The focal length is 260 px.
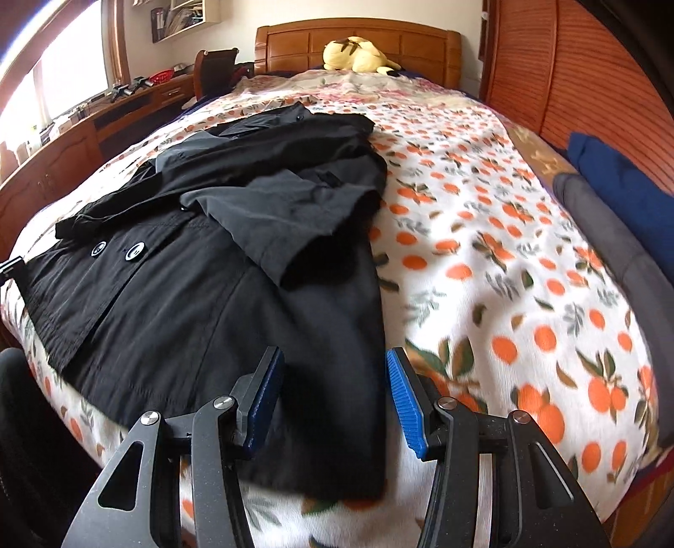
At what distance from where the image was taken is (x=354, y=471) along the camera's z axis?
9.4 cm

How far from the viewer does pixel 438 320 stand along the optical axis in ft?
0.509

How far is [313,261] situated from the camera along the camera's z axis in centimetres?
17.1

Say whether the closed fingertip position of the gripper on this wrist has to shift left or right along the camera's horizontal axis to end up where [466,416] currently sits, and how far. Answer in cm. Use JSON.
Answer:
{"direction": "right", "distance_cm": 3.8}

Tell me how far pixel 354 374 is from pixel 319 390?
0.018 m

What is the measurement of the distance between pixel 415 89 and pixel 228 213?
141.5 centimetres

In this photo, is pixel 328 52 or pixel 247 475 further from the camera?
pixel 328 52

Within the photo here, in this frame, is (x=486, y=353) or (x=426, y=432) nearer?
(x=426, y=432)

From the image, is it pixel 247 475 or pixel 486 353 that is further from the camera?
pixel 486 353

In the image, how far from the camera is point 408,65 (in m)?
1.350

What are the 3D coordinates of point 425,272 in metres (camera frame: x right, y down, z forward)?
(0.061, -0.004, 0.184)

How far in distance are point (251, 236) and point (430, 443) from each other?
0.159 m

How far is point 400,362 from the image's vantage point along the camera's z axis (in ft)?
0.347

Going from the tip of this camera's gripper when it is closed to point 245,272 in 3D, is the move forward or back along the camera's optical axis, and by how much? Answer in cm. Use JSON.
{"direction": "forward", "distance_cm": 3.9}

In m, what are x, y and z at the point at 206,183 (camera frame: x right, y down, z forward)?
(-0.138, -0.099, 0.245)

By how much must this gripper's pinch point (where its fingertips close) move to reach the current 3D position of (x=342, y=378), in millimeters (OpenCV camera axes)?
(1, 10, -8)

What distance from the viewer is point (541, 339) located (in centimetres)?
13.9

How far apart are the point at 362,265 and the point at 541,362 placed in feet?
0.443

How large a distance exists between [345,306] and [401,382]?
6.3 cm

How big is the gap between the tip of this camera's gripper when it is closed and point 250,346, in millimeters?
47

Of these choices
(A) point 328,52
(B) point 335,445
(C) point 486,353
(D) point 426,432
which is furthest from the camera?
(A) point 328,52

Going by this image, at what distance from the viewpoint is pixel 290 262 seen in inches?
6.24

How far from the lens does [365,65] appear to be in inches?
50.14

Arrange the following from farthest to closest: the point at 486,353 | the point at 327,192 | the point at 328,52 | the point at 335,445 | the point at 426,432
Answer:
the point at 328,52, the point at 327,192, the point at 486,353, the point at 335,445, the point at 426,432

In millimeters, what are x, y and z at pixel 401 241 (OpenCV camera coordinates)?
(50, -29, 208)

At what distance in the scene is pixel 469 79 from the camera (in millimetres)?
1317

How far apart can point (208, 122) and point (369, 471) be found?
28.80 inches
